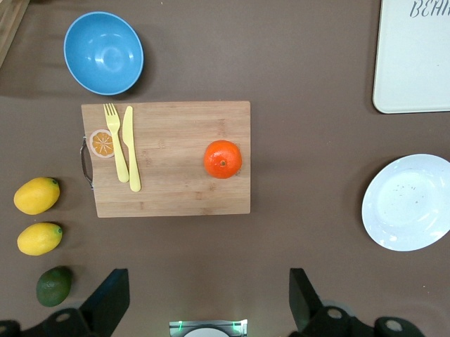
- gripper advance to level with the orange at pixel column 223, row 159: 34 cm
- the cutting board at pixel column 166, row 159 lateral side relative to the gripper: left
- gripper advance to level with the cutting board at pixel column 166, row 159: 40 cm
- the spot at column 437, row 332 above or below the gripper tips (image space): below
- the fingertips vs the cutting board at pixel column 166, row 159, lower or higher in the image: lower
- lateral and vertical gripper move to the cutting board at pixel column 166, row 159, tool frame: 11 cm to the left / 5 cm up
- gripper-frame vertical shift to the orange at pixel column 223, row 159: 6 cm up
